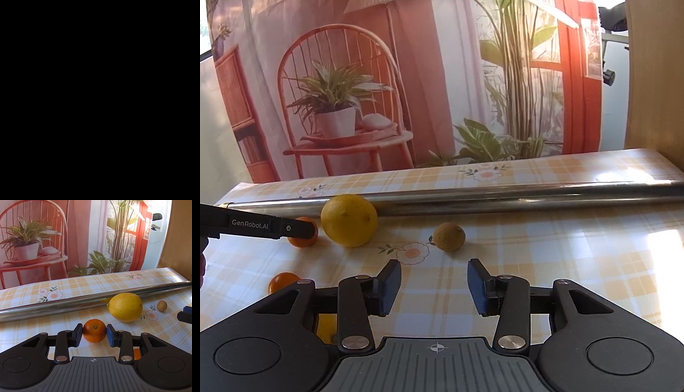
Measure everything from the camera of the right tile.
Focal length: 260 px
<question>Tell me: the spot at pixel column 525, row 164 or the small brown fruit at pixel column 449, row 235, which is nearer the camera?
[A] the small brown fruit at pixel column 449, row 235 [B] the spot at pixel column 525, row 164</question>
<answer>[A]</answer>
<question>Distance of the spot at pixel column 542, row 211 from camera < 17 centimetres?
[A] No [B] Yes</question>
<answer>[A]</answer>
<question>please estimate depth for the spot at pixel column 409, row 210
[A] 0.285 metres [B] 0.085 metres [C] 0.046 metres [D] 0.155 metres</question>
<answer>[A]</answer>
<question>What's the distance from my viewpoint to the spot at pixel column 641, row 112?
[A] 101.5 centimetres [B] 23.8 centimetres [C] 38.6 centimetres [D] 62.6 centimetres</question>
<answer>[C]</answer>
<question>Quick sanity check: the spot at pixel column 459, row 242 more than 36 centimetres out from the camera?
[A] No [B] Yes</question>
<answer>[A]</answer>
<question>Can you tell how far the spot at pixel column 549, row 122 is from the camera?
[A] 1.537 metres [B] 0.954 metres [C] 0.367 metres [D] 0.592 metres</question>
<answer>[D]</answer>
